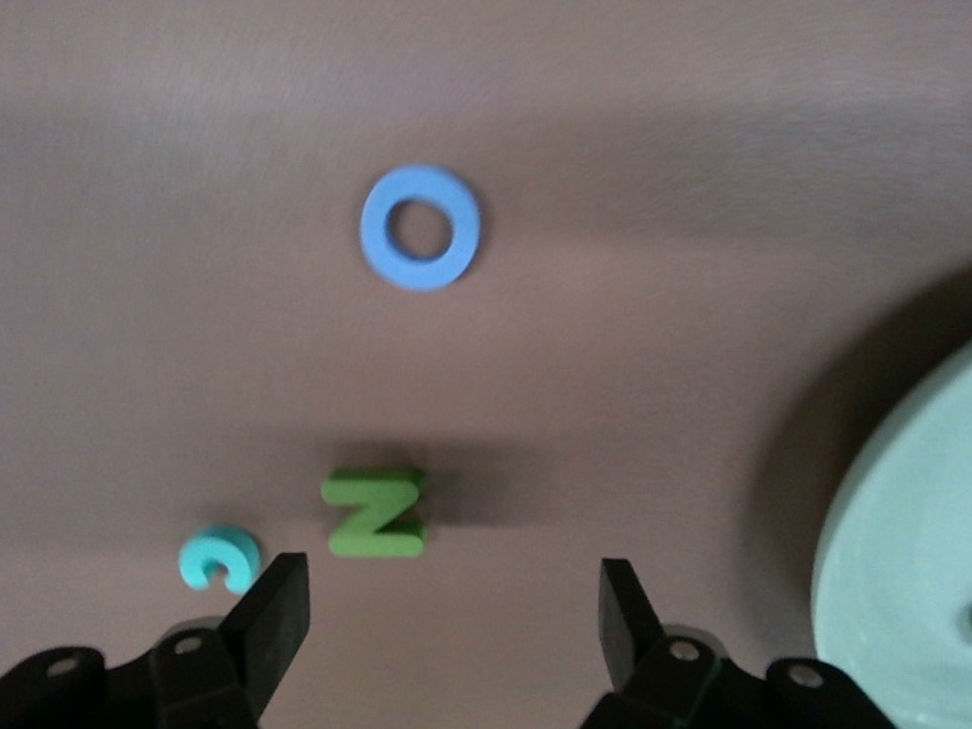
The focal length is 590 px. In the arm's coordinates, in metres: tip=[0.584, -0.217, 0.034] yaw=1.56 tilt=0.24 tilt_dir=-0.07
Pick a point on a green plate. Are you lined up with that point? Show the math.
Green plate: pixel (913, 577)
Spot straight below the gripper: (461, 517)
Offset right in the picture ≈ 0.153 m
Offset up in the picture ≈ -0.022 m
Picture right, in the arm's axes = (cos(yaw), sin(yaw)) = (cos(1.56), sin(1.56)) = (0.011, 1.000)
Picture up, in the arm's axes = (-sin(yaw), cos(yaw)) = (-1.000, 0.011)
Move = offset right × picture right + offset up × picture up = 0.153 × (0.011, 1.000) + (-0.022) × (-1.000, 0.011) = (0.024, 0.153) m
New position = tip + move = (0.584, -0.217) + (0.024, 0.153) = (0.608, -0.064) m
Distance to move = √(0.024² + 0.153²) = 0.155 m
Lined up (within 0.02 m)? 0.155 ≥ 0.02, so no
